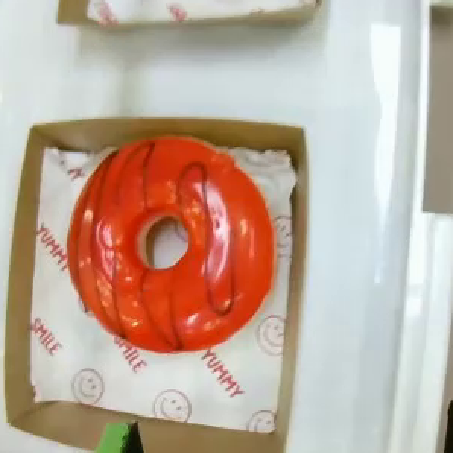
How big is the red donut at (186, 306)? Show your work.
Real size ≈ 8.8 cm
Opposite edges: (164, 137), (176, 349)
Size in pixels = √((176 - 164)² + (349 - 137)²) = 212 px
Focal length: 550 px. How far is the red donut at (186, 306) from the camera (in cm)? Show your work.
Depth = focal length × real size / size in pixels = 550 × 8.8 / 212 = 22.8 cm
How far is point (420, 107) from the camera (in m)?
0.224
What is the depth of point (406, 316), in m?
0.219
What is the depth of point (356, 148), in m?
0.244
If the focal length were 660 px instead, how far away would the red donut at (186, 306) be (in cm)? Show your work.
Depth = focal length × real size / size in pixels = 660 × 8.8 / 212 = 27.4 cm
